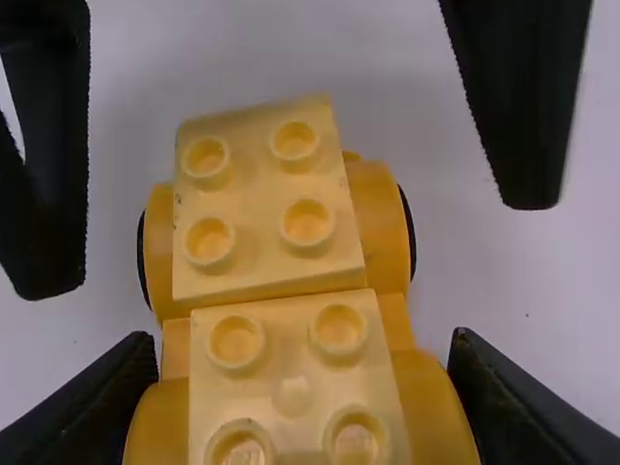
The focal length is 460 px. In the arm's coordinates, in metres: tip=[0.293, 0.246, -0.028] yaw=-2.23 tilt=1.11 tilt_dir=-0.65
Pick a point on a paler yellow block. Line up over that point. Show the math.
Paler yellow block: at (292, 380)
Where the gripper would land: (301, 357)
Error right in the image ≈ -0.001 m
Error up in the image ≈ -0.011 m
Image right, in the arm's axes = (cos(yaw), sin(yaw)) = (cos(-2.23), sin(-2.23)) = (-0.612, -0.790)
Image up, in the arm's axes = (-sin(yaw), cos(yaw)) = (0.790, -0.612)
Move = error right × image right + error up × image up = -0.001 × (-0.612, -0.790) + (-0.011) × (0.790, -0.612) = (-0.008, 0.008) m
Goal = tip + move = (0.293, 0.246) + (-0.008, 0.008) = (0.285, 0.254) m
Length of the move = √((-0.008)² + 0.008²) = 0.011 m
Lined up already (within 0.02 m)? 0.011 < 0.02, so yes
